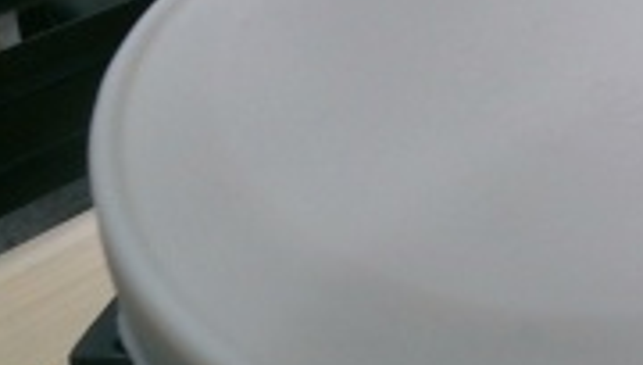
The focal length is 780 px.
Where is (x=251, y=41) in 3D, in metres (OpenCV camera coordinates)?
(-0.007, -0.015, 0.087)

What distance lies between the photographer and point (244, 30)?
0.088 m

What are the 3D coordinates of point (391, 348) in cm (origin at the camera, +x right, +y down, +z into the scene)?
(0.6, 1.3, 6.2)

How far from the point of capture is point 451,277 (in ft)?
0.216

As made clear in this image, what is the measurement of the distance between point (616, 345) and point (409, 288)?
1.8 centimetres

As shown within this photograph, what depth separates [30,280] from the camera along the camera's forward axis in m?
0.472

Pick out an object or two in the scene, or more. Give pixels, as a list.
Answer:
- white lid (548, 169)

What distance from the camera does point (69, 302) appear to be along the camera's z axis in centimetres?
46.2

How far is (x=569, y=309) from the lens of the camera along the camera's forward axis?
63mm

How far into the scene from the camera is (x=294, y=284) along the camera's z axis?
0.066 metres

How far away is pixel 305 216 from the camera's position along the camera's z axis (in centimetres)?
7.1

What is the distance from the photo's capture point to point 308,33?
0.087 m
